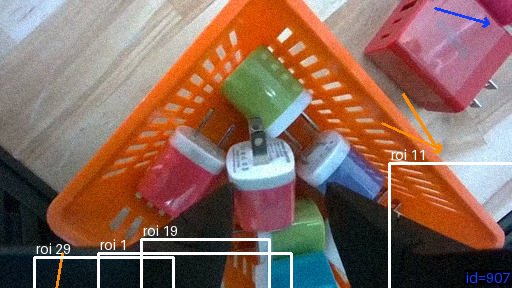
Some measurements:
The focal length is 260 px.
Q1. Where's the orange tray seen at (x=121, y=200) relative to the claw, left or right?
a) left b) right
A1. a

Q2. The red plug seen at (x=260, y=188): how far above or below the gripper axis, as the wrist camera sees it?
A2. Up: 1.0cm

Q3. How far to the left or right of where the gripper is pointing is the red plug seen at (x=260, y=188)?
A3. Left: 0.9cm

